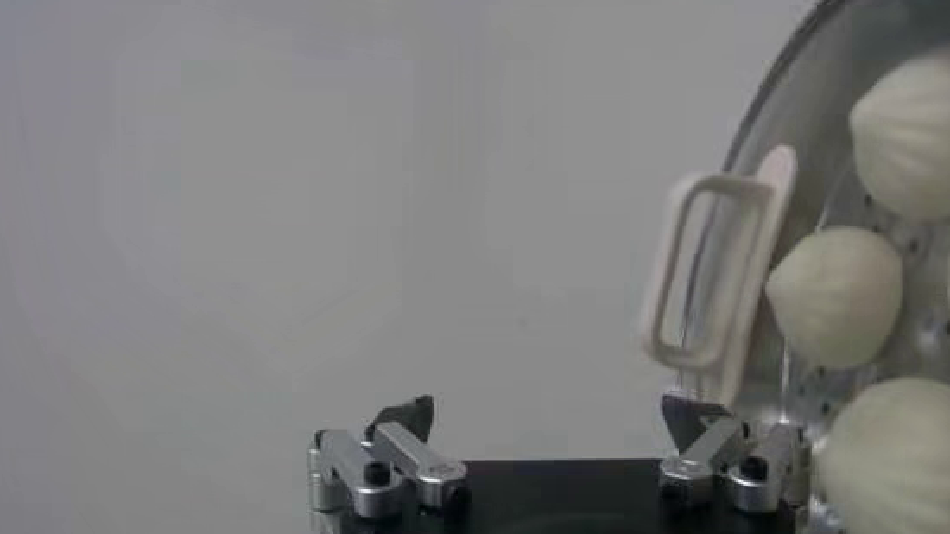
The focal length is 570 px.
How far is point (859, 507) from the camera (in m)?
0.223
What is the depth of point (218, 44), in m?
0.567
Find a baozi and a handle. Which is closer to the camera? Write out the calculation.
Baozi: at (835, 294), depth ~ 28.5 cm
Handle: at (715, 268), depth ~ 37.2 cm
Compare the depths: 28.5 < 37.2
Closer to the camera: baozi
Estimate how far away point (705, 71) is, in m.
0.589
